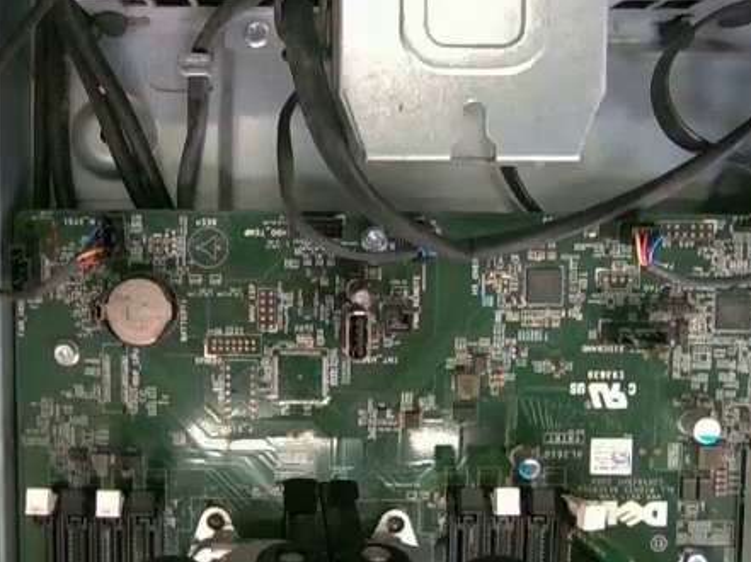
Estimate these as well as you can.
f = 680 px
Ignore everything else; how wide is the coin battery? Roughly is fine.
2 cm
